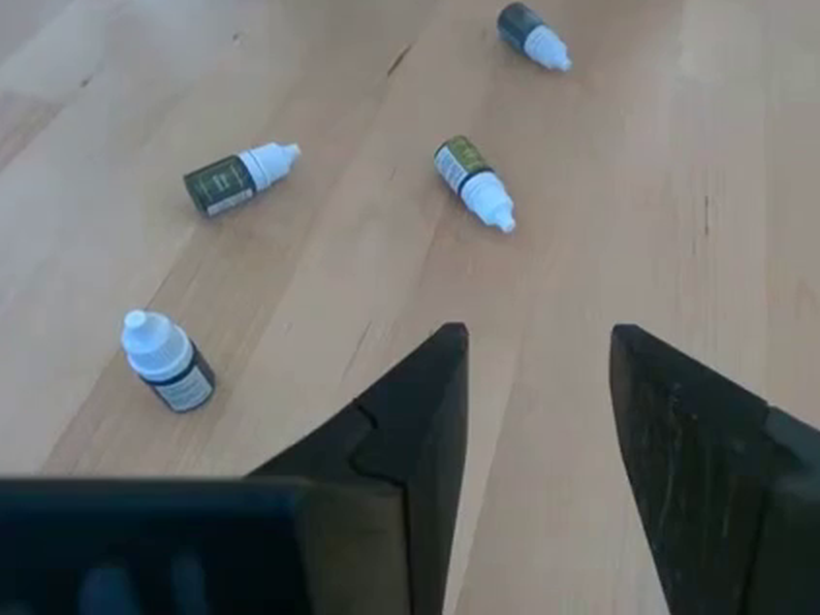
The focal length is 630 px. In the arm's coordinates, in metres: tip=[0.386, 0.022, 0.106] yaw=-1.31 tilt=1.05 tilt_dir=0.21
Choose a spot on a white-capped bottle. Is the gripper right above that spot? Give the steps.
White-capped bottle: pixel (167, 363)
Going straight down, the gripper lands at: (485, 547)
Offset right in the image ≈ -0.100 m
Offset up in the image ≈ 0.042 m
Image right, in the arm's axes = (cos(yaw), sin(yaw)) = (cos(-1.31), sin(-1.31)) = (0.258, -0.966)
Image up, in the arm's axes = (-sin(yaw), cos(yaw)) = (0.966, 0.258)
Move = offset right × image right + offset up × image up = -0.100 × (0.258, -0.966) + 0.042 × (0.966, 0.258) = (0.015, 0.107) m
New position = tip + move = (0.386, 0.022) + (0.015, 0.107) = (0.401, 0.129) m
Length of the move = √(0.015² + 0.107²) = 0.108 m
Lined up (within 0.02 m)? 0.108 ≥ 0.02, so no
